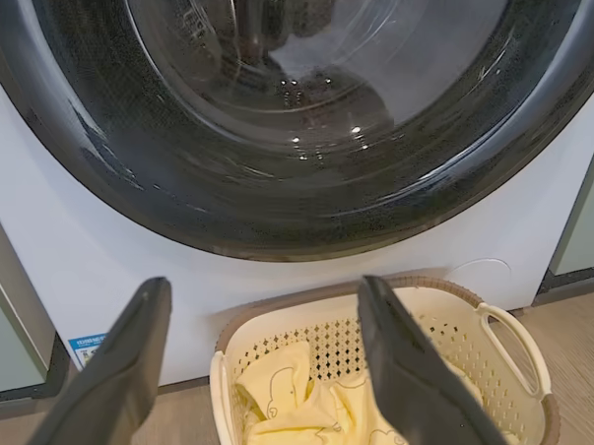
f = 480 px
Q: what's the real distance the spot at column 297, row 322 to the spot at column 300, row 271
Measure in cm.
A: About 6.6 cm
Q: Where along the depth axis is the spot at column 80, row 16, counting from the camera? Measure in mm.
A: About 315 mm
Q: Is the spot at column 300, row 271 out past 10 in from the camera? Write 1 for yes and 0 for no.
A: 1
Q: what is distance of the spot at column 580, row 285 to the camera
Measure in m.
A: About 0.736 m
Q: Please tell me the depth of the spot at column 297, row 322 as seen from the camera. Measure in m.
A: About 0.556 m
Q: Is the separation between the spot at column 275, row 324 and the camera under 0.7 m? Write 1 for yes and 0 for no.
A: 1
